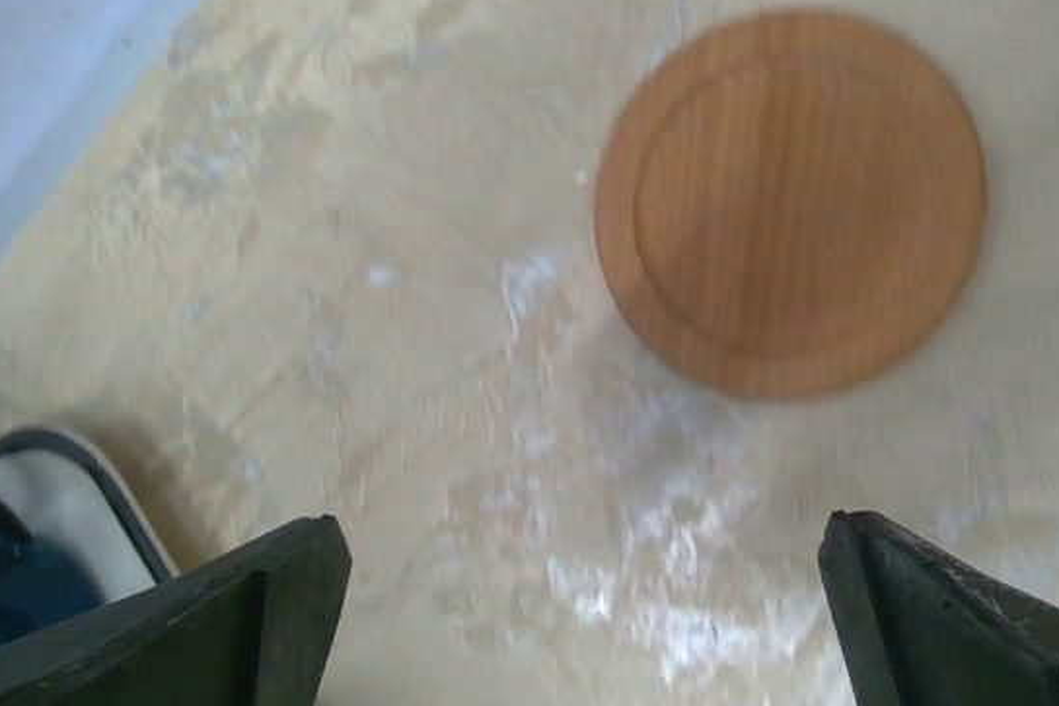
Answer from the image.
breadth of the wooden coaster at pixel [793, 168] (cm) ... 9.0
